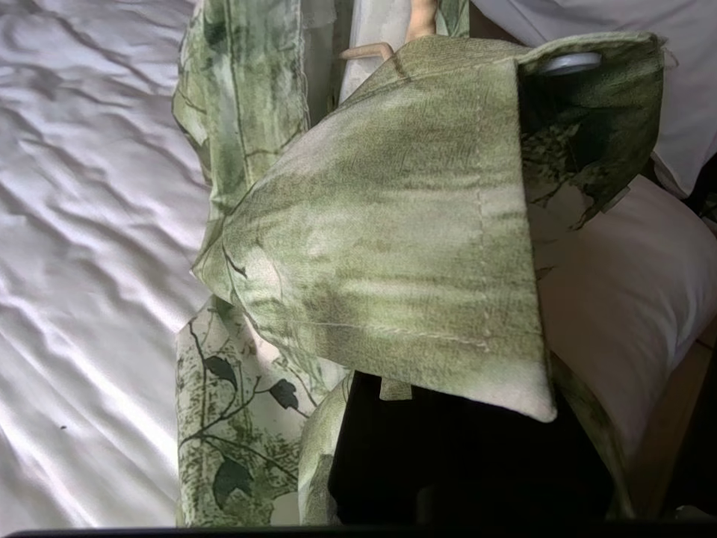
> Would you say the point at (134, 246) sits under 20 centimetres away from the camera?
no
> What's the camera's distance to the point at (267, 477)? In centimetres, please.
The point at (267, 477) sits about 33.1 centimetres away.
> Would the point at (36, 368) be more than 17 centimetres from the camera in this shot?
yes
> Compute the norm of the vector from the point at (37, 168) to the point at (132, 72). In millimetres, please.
I get 154 millimetres.
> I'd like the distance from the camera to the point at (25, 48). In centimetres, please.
Estimated at 54.6 centimetres.
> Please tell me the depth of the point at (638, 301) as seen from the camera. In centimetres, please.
Roughly 45.3 centimetres.
